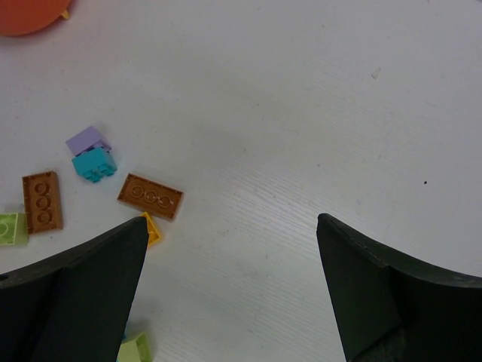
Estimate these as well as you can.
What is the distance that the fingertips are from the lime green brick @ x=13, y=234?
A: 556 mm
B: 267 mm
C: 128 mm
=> B
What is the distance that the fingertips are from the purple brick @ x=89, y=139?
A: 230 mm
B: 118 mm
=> A
